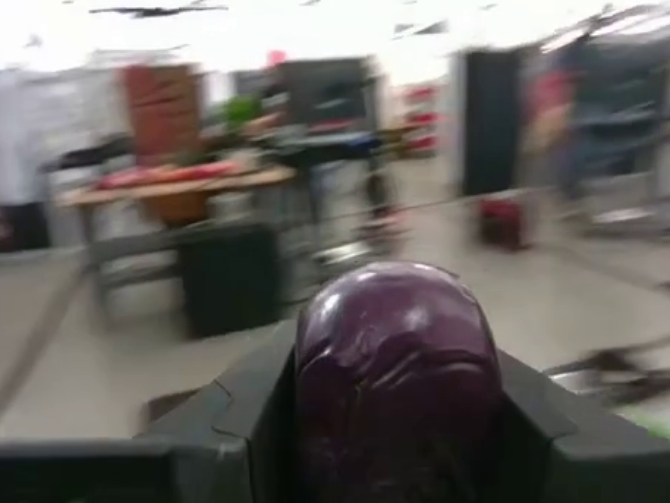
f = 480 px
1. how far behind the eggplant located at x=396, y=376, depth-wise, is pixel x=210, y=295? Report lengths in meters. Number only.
2.50
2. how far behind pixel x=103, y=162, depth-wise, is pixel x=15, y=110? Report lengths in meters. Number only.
0.55
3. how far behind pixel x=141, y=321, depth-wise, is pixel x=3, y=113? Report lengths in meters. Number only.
0.72
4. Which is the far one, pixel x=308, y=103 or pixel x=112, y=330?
pixel x=308, y=103
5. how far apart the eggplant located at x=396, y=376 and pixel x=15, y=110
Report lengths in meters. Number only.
4.46
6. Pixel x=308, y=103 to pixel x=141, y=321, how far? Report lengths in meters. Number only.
1.82
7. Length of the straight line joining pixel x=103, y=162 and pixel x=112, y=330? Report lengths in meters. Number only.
1.11
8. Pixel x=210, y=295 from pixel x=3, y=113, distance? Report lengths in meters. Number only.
2.50
